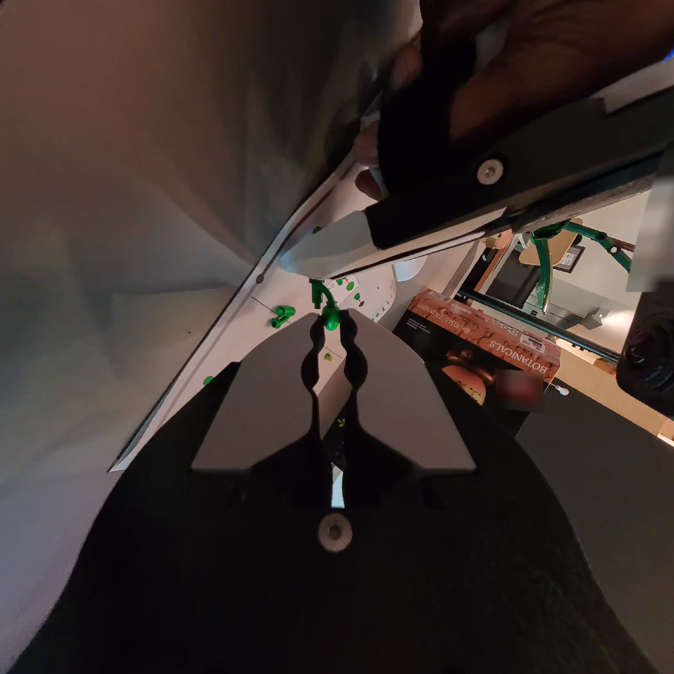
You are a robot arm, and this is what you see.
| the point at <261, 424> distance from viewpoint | 7.3 centimetres |
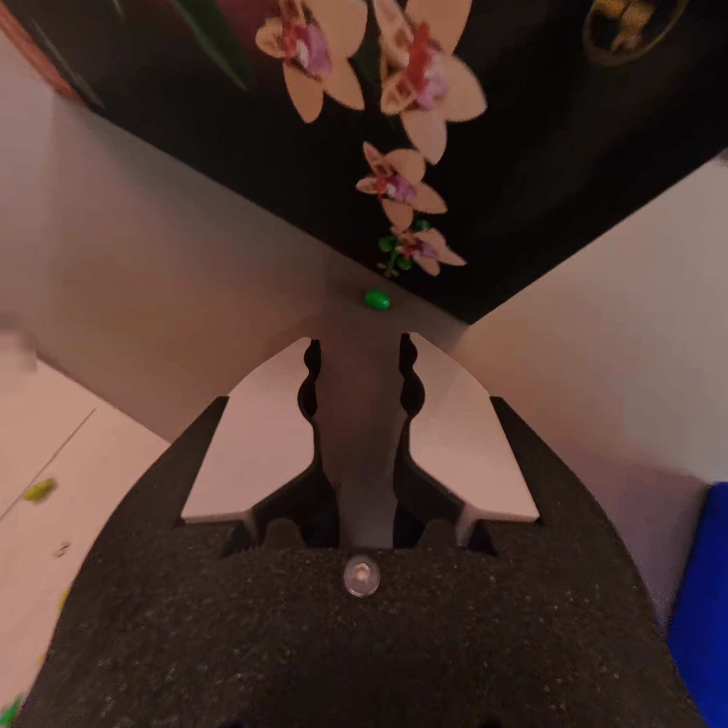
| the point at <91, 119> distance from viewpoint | 16.4 centimetres |
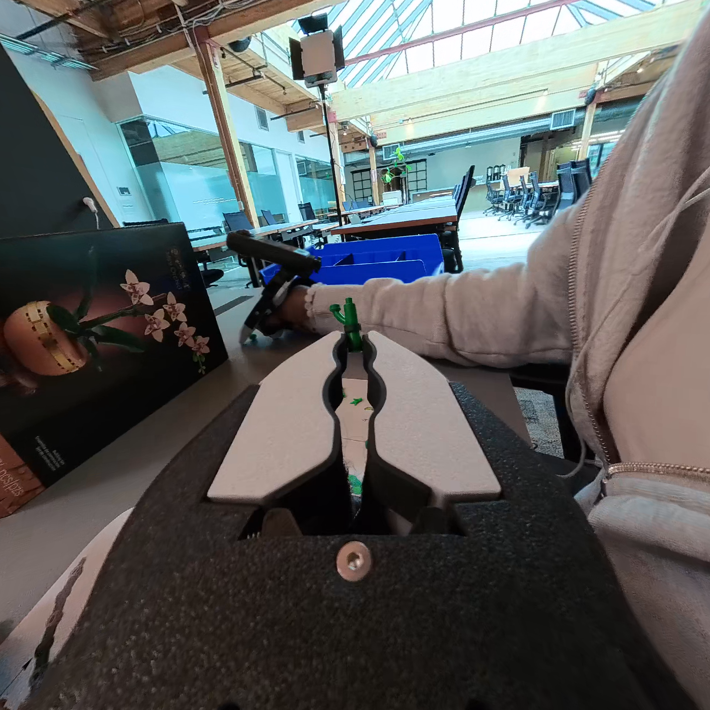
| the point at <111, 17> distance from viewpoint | 371.0 centimetres |
